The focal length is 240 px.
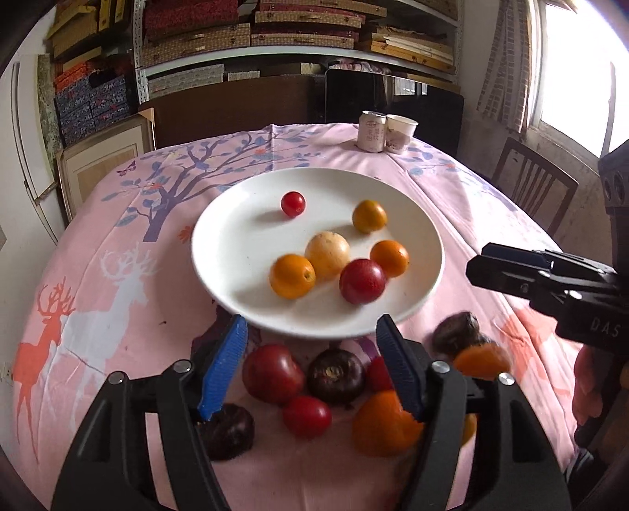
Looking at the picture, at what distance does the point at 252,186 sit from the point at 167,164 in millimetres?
302

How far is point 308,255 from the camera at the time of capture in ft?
0.70

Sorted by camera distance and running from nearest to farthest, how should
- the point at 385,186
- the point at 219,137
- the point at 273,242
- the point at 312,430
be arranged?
the point at 312,430 < the point at 273,242 < the point at 385,186 < the point at 219,137

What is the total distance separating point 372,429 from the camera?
0.356 ft

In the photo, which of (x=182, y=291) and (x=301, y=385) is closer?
(x=301, y=385)

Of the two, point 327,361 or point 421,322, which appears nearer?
point 327,361

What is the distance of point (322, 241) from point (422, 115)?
141.4cm

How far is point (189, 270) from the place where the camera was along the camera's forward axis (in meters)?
0.23

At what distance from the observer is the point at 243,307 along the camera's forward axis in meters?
0.18

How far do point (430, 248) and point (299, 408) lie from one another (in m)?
0.20

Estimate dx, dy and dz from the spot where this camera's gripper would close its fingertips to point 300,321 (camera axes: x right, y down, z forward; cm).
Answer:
(-0.8, 1.5, 5.7)

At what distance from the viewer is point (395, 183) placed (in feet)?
1.28

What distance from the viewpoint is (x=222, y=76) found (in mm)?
892

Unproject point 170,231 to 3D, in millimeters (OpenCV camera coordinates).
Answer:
(-185, -36, 278)

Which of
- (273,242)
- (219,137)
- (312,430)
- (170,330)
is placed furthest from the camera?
(219,137)

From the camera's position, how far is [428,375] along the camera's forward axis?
7.0cm

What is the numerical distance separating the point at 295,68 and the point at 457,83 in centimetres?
112.6

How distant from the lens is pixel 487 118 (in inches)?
40.34

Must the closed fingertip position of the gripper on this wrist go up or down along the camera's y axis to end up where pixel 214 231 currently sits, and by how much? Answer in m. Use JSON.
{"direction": "up", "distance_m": 0.064}

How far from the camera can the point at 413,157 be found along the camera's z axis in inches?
19.18

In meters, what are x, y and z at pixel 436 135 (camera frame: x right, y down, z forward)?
(0.789, -0.779, 1.232)

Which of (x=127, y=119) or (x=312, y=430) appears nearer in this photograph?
(x=312, y=430)

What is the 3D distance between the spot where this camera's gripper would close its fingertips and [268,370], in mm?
41

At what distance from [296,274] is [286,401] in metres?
0.09

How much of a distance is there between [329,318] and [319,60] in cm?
142.0

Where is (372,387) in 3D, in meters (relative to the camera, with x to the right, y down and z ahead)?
(0.043, 0.089, 0.147)

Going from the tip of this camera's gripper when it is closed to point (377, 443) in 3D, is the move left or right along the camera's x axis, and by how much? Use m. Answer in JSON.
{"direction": "right", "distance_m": 0.038}
